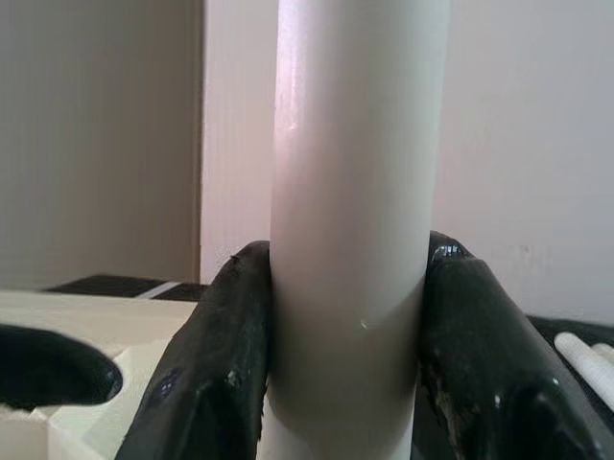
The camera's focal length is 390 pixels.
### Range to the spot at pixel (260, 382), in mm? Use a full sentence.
The scene depth at the spot at pixel (260, 382) is 65 mm.

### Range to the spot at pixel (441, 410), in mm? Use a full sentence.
The scene depth at the spot at pixel (441, 410) is 63 mm.

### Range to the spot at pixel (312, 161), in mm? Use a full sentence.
The scene depth at the spot at pixel (312, 161) is 68 mm.

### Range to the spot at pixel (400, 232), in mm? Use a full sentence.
The scene depth at the spot at pixel (400, 232) is 68 mm.

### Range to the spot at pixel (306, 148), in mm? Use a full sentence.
The scene depth at the spot at pixel (306, 148) is 69 mm.

